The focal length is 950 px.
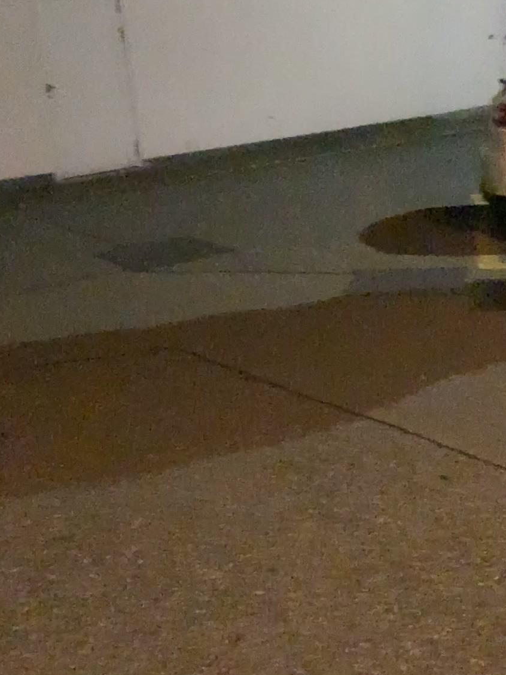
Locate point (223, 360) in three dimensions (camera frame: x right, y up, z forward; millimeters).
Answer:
(-144, -113, 4581)

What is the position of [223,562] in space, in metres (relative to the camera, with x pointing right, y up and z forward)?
(-0.09, -0.68, 2.88)

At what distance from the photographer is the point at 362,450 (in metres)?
3.52

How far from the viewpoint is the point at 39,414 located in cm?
415

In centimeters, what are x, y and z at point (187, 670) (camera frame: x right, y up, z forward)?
(-17, -84, 242)

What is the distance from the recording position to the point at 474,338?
454 centimetres

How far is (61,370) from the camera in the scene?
468cm

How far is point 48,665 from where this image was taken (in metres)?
2.48

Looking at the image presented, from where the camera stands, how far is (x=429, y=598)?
8.53 ft

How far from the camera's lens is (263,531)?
9.96 feet

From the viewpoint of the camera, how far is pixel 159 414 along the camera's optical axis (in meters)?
4.03

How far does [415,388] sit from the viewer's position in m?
4.03
